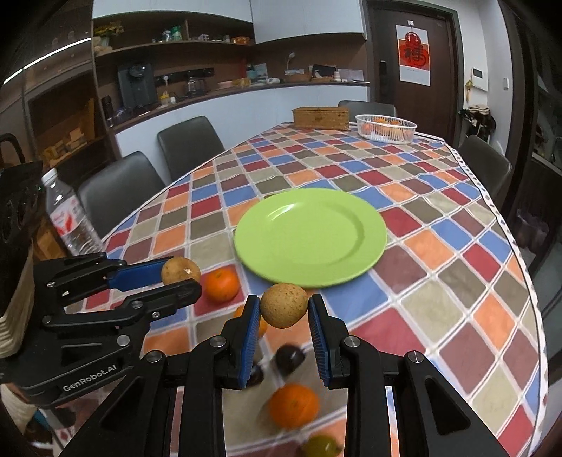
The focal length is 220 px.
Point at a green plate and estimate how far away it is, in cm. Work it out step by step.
Location: (301, 237)
Opposite edges: (234, 237), (386, 237)
Apparent span = 386 - 234 = 152 px
Actual span: about 21.2 cm
Distance = focal length * actual span / apparent span = 220 * 21.2 / 152 = 30.7 cm
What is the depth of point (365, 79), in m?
1.499
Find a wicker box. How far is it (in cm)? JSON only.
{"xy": [328, 118], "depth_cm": 82.8}
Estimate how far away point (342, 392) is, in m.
0.154
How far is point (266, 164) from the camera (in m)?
0.572
